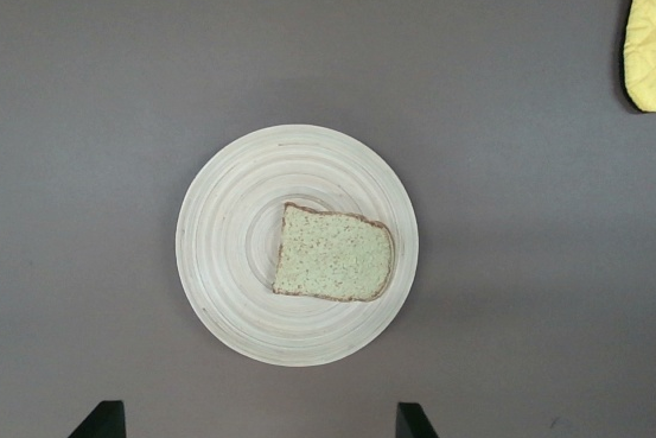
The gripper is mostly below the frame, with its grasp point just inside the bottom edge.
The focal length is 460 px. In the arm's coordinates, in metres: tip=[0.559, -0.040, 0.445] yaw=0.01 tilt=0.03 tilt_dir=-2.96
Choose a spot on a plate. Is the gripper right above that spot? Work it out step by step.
Plate: pixel (318, 167)
Spot straight below the gripper: (291, 274)
Gap right in the image: about 0.035 m
Gap up in the image: about 0.132 m
Image right, in the arm's axes = (cos(yaw), sin(yaw)) = (cos(0.01), sin(0.01)) = (1.000, 0.010)
Image up, in the arm's axes = (-sin(yaw), cos(yaw)) = (-0.010, 1.000)
Move = gap right * image right + gap up * image up = 0.035 * (1.000, 0.010) + 0.132 * (-0.010, 1.000) = (0.034, 0.132) m
New position = tip + move = (0.559, -0.040) + (0.034, 0.132) = (0.593, 0.092) m
Length of the move = sqrt(0.034^2 + 0.132^2) = 0.136 m
Lined up (within 0.02 m)? 0.136 >= 0.02, so no
